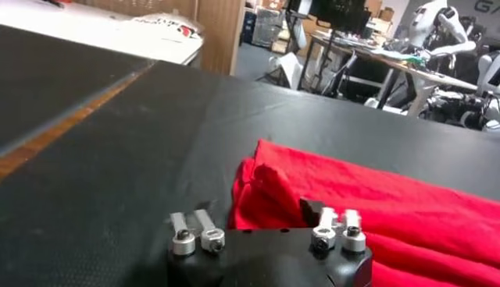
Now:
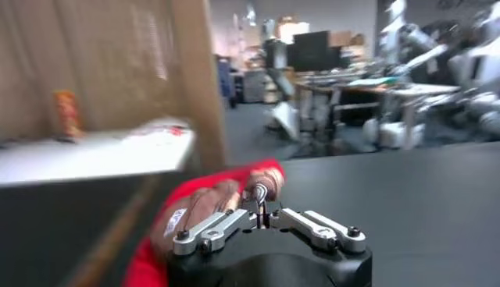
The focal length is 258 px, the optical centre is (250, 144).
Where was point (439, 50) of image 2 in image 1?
[467, 46]
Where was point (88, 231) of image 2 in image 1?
[71, 89]
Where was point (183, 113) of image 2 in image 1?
[197, 19]
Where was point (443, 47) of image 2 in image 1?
[472, 45]
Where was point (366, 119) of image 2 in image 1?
[367, 97]
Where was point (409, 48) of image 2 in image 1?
[437, 37]
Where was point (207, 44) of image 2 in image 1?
out of view
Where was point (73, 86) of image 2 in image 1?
out of view
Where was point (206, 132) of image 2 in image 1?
[216, 46]
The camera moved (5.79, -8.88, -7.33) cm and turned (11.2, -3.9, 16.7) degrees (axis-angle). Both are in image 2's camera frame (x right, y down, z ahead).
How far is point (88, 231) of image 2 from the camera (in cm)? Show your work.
In image 1: (71, 89)
Lens distortion: small
Without the rotation = (71, 89) rotated by (-11.2, 3.9, -16.7) degrees = (96, 189)
Shift in y = 189 - 231 = -42 px
Pixels from centre = 189 - 144 = 45 px
Depth = (focal length × move down - pixels from centre × move ahead) / shift = (258 × (-8.88) - 45 × (-7.33)) / (-42) = (-2291.04 - (-329.85)) / (-42) = -1961.19 / (-42) = 46.7 cm
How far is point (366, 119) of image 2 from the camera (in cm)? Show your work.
In image 1: (367, 97)
Lens distortion: small
Without the rotation = (367, 97) rotated by (-11.2, 3.9, -16.7) degrees = (373, 112)
Shift in x = 373 - 366 = 7 px, too small to triangulate
Estimated depth ≈ 399.7 cm
